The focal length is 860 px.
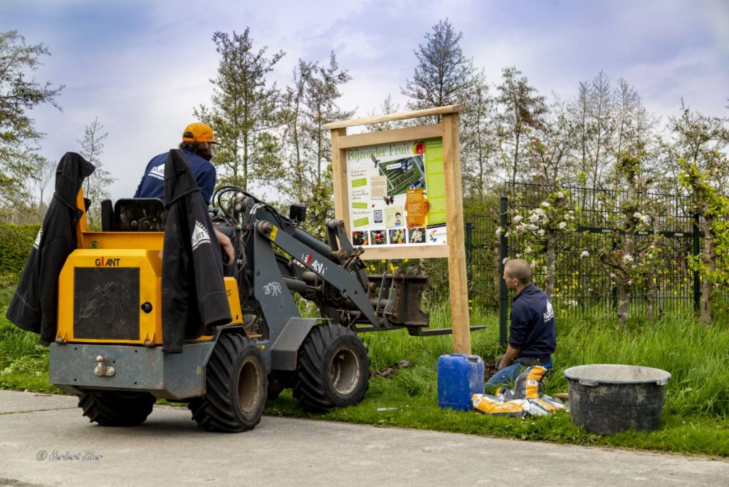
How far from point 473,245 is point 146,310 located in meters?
6.88

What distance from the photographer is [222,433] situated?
22.5ft

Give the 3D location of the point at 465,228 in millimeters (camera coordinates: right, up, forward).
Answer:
(1469, 218, 12523)

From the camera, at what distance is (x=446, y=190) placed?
8.98 m

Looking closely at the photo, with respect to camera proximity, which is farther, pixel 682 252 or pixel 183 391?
pixel 682 252

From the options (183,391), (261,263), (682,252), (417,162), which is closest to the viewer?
(183,391)

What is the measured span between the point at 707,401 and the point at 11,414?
20.5ft

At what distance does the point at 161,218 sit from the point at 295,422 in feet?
7.25

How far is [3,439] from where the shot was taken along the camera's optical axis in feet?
21.9

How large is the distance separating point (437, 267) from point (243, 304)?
308 inches

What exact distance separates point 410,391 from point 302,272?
1.66m

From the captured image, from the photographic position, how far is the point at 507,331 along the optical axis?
411 inches

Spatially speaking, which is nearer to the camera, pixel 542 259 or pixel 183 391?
pixel 183 391

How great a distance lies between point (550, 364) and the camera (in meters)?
8.00

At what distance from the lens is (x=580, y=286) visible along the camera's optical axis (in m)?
10.7

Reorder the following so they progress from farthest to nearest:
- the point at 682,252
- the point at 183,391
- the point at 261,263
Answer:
the point at 682,252 > the point at 261,263 > the point at 183,391

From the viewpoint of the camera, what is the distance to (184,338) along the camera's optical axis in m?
6.50

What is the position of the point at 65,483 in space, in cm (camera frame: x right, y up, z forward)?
(-179, -144, 515)

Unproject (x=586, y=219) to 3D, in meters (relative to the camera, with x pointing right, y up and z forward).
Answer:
(2.79, 0.30, 10.82)

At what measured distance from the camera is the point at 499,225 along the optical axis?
10977 mm

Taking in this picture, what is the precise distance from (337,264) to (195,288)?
2402mm

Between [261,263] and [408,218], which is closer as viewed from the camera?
[261,263]

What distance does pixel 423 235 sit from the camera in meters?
9.33
